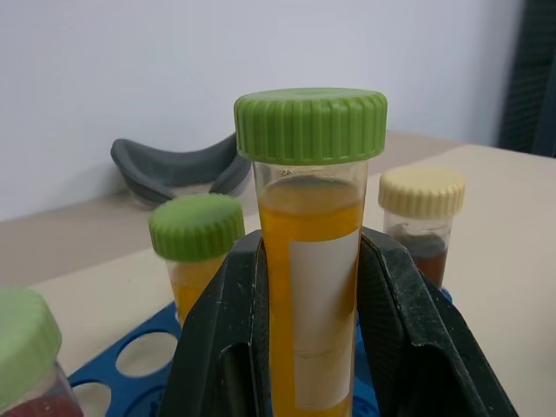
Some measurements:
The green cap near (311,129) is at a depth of 0.069 metres.
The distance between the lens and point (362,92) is 0.075 metres.
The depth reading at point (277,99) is 0.071 metres.
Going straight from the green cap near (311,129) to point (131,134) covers 0.478 metres.
